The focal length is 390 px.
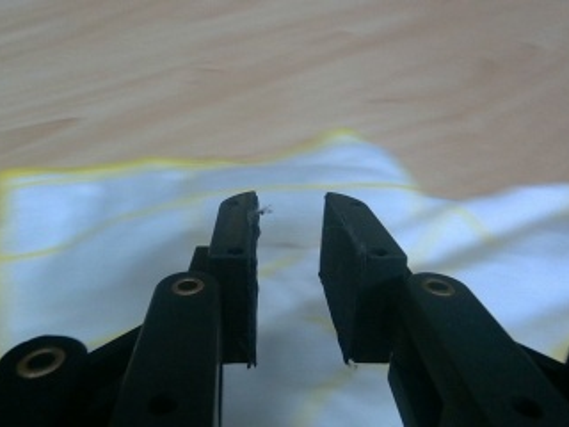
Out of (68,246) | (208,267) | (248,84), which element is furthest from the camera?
(248,84)

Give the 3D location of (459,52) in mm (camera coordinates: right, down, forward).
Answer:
(115, -106, 263)

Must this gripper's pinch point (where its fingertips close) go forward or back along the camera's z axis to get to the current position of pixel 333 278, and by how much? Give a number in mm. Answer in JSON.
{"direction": "back", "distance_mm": 20}

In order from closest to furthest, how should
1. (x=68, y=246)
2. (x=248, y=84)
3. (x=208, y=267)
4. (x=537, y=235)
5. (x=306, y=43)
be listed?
(x=208, y=267) < (x=68, y=246) < (x=537, y=235) < (x=248, y=84) < (x=306, y=43)

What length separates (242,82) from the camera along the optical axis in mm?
223

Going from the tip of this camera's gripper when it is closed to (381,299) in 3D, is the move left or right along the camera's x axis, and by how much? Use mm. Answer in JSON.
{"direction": "right", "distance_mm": 19}

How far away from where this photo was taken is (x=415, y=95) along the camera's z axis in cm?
23.7

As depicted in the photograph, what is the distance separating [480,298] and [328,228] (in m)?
0.113

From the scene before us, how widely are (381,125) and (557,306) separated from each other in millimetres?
120

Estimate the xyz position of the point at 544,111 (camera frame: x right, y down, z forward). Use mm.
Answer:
(157, -62, 245)

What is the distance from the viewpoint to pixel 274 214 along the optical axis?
0.601ft

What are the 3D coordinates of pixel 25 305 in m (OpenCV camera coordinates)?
(-0.104, 0.037, 0.146)

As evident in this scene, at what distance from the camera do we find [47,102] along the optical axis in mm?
197

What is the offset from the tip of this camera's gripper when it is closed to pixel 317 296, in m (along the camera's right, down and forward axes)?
(0.013, 0.028, 0.053)

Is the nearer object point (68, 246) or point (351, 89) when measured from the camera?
point (68, 246)

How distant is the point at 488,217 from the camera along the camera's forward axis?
0.200 meters

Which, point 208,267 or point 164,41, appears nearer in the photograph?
point 208,267

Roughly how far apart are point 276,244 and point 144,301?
0.062 meters

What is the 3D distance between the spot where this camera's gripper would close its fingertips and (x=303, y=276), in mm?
60

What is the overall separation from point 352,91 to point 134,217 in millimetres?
144

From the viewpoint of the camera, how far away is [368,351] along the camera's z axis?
8.2 centimetres

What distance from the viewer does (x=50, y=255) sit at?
6.20 inches

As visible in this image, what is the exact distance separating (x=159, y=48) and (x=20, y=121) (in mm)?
89

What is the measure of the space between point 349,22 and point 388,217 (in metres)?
0.150

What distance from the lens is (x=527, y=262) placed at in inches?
7.43

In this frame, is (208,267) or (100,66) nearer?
(208,267)

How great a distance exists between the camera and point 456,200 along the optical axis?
203 mm
